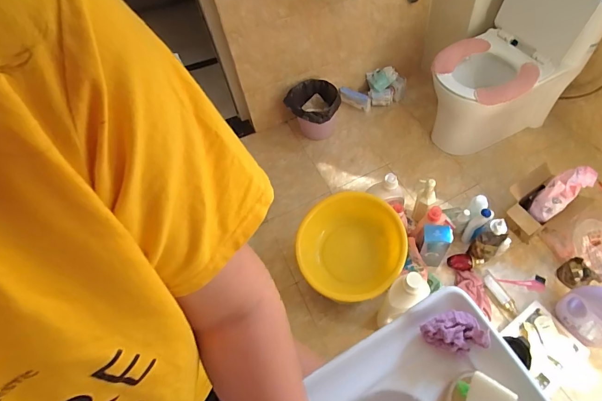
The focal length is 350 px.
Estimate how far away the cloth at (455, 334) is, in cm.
54.6
